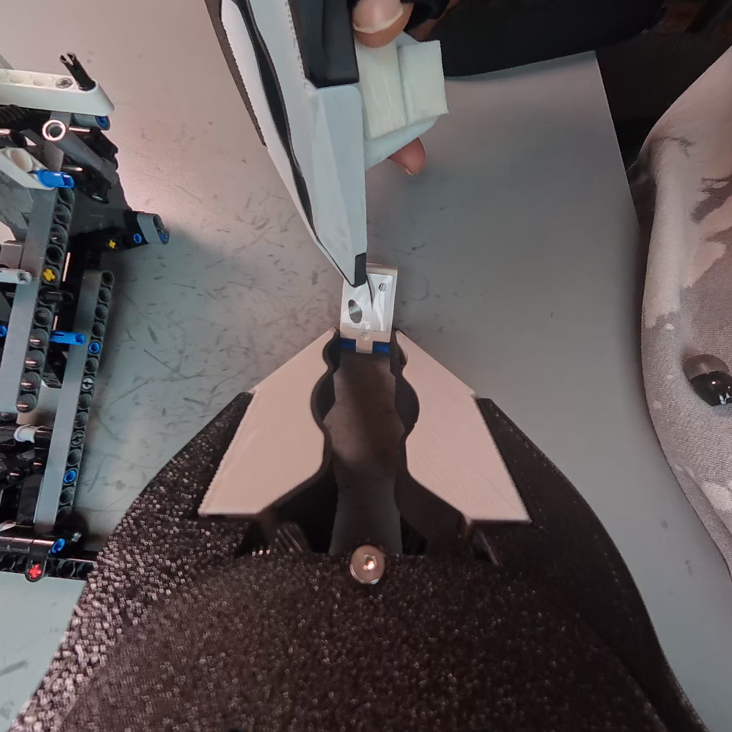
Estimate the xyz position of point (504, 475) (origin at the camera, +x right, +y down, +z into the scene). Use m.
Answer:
(0.032, 0.025, 0.071)

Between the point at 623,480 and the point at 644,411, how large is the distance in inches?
1.38

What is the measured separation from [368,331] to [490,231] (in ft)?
0.300

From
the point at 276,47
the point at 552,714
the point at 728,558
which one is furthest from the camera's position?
the point at 728,558

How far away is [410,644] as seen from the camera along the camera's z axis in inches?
1.70

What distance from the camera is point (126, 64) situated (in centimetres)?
19.1

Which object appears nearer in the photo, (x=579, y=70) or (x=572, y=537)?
(x=572, y=537)

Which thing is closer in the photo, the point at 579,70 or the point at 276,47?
the point at 276,47

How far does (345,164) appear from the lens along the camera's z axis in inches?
3.78

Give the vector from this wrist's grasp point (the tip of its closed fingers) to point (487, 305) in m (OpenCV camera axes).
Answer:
(0.063, -0.017, 0.006)

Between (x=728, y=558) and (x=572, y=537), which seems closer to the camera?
(x=572, y=537)

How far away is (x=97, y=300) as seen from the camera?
136mm

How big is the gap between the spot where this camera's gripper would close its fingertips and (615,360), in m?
0.125

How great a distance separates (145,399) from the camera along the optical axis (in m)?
0.148

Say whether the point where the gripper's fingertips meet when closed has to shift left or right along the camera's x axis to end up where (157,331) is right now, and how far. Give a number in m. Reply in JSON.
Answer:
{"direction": "left", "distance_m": 0.105}

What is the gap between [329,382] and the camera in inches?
4.08

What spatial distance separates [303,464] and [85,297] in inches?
5.38

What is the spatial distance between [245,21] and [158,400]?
0.487 feet

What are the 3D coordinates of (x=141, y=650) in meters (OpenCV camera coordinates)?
(-0.031, 0.039, 0.042)

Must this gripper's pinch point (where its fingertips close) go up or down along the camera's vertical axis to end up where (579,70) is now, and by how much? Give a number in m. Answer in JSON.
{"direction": "up", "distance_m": 0.170}

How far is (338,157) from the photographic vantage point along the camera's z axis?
0.094m

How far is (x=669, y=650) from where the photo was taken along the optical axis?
0.413ft

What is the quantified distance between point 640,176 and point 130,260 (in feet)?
0.967

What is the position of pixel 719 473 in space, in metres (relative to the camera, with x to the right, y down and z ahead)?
(0.140, 0.042, 0.122)

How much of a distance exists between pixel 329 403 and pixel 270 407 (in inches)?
0.96

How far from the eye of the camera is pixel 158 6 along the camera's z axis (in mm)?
201

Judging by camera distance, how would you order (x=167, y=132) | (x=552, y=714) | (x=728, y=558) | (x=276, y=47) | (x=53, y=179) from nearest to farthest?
(x=552, y=714) → (x=276, y=47) → (x=53, y=179) → (x=728, y=558) → (x=167, y=132)
